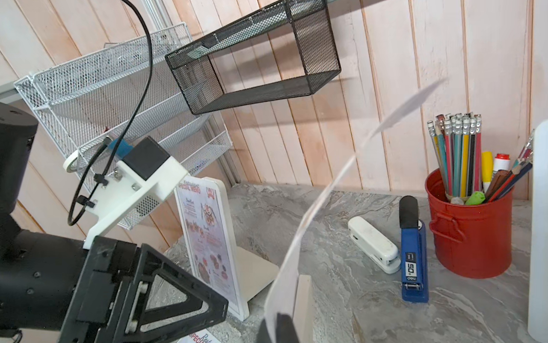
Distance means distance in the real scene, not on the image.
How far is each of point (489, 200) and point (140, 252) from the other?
37.7 centimetres

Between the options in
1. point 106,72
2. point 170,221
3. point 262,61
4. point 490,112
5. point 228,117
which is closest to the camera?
point 490,112

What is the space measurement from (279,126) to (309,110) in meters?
0.10

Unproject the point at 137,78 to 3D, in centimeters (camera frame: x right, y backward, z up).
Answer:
(-30.8, -65.3, 19.7)

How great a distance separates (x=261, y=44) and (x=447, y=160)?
0.45m

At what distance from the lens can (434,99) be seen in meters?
0.50

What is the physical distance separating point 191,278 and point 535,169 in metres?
0.32

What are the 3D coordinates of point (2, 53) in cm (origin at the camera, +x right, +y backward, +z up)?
(-52.1, -55.7, 21.2)

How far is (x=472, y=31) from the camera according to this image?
42.4 cm

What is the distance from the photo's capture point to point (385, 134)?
58.2 centimetres

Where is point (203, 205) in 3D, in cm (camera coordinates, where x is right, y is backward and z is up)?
(-11.4, -46.5, -5.1)

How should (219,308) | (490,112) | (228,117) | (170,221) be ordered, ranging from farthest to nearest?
1. (228,117)
2. (170,221)
3. (490,112)
4. (219,308)

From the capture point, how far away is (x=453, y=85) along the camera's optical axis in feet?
1.55

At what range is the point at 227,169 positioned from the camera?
2.913 ft

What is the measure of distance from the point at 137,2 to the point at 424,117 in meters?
0.73

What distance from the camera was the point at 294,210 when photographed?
677 millimetres

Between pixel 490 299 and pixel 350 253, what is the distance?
0.667 ft

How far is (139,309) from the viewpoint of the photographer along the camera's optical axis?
0.19 m

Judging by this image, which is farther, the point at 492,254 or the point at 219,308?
the point at 492,254

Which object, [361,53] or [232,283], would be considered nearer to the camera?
[232,283]

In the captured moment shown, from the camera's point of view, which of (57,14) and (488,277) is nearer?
(488,277)

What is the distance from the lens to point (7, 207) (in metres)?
0.18

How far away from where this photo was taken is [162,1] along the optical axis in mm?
755
